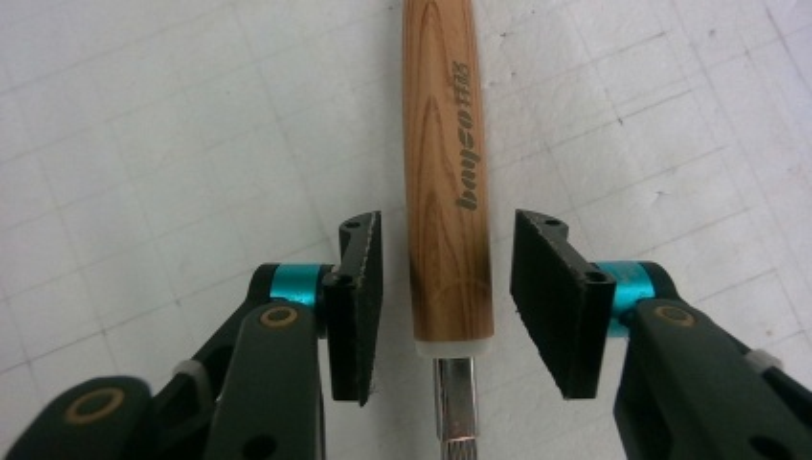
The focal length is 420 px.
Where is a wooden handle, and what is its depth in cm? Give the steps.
Location: (447, 184)
Endpoints: (407, 172), (485, 168)
Size in pixels = √((485 − 407)² + (172 − 168)²) = 78 px
Real size ≈ 1.7 cm
Distance from the camera = focal length × real size / size in pixels = 420 × 1.7 / 78 = 9.2 cm
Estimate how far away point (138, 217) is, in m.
0.121
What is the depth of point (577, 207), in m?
0.121
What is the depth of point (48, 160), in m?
0.123
